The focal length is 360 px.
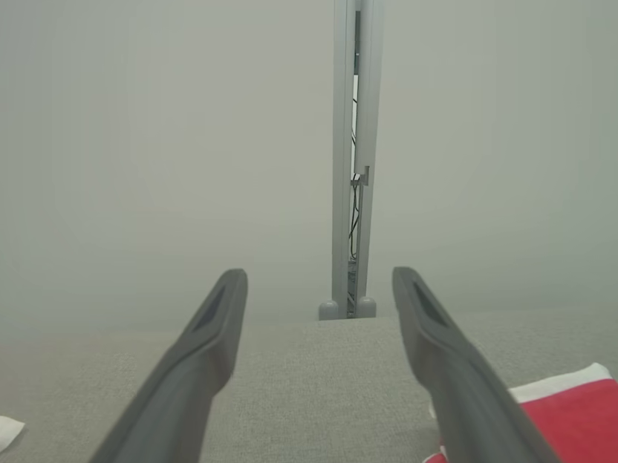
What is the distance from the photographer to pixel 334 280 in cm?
70.4

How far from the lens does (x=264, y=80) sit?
58.4 cm

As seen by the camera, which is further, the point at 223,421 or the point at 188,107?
the point at 188,107

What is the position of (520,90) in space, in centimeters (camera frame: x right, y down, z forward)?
(35.5, -23.8, 60.3)

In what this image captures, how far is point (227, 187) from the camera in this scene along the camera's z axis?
2.084ft

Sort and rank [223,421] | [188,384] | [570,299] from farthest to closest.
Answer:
[570,299]
[223,421]
[188,384]

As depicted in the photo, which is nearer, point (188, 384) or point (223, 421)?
point (188, 384)

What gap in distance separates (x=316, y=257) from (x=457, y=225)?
274 millimetres

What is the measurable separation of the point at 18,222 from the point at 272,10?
55.0 centimetres

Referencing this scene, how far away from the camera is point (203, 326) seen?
81 mm

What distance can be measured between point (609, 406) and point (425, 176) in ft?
1.62

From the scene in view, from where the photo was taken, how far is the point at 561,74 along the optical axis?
595mm

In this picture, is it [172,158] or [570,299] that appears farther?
[570,299]

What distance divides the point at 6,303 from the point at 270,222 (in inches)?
20.66

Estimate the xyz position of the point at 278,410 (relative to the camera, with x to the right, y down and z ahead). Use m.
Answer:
(-0.024, 0.144, 0.285)

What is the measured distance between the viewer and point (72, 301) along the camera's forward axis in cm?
69.3

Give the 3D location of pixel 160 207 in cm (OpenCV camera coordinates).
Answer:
(-25.5, -4.0, 64.2)

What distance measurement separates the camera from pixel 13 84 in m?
0.57

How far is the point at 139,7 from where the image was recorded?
0.55 meters

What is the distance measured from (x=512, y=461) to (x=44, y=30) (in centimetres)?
72.9

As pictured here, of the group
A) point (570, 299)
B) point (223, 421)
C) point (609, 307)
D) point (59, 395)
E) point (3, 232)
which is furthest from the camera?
point (570, 299)

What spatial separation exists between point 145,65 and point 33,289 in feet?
1.50

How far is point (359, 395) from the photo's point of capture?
0.29m
